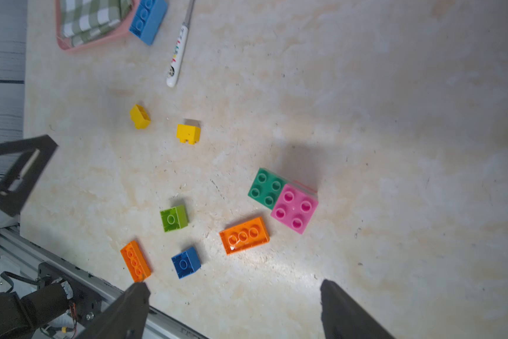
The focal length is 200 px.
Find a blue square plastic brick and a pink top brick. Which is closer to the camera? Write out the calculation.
Blue square plastic brick: at (153, 6), depth: about 27.3 cm
Pink top brick: at (296, 204), depth: about 19.5 cm
Depths: 19.5 < 27.3
Closer to the camera: pink top brick
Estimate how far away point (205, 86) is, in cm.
24.8
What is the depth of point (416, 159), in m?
0.183
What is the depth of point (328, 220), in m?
0.217
